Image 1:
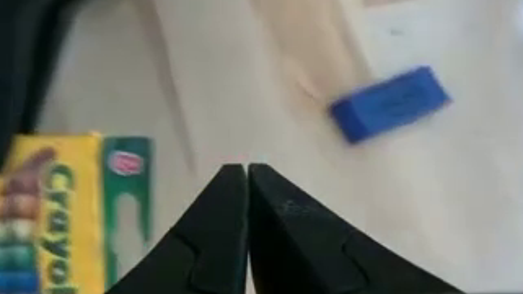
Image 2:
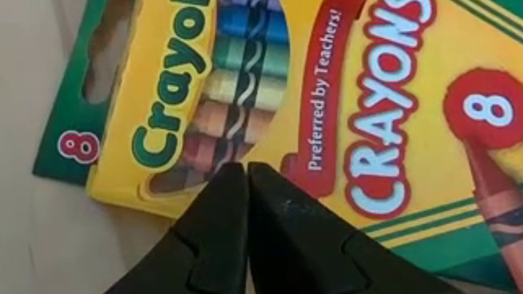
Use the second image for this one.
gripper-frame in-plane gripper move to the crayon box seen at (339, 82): Right: 2 cm / up: 2 cm
